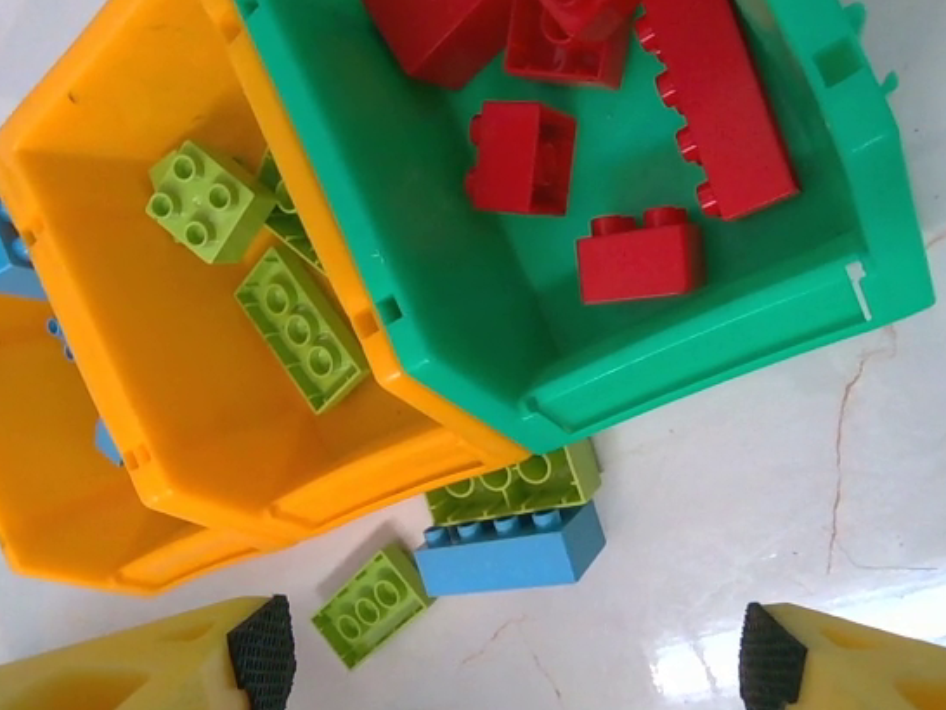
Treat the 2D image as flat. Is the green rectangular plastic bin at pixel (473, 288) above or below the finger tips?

Above.

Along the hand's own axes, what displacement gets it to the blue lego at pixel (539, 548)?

Right by 0.8 cm; down by 8.0 cm; forward by 11.3 cm.

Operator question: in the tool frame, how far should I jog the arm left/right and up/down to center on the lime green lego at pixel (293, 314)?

Left by 9.0 cm; down by 2.5 cm.

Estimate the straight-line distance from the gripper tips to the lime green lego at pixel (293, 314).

21.2 cm.

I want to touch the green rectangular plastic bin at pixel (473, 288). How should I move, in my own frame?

Left by 1.3 cm; up by 0.7 cm; forward by 12.8 cm.

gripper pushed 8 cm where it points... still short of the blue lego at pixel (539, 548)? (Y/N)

Y.

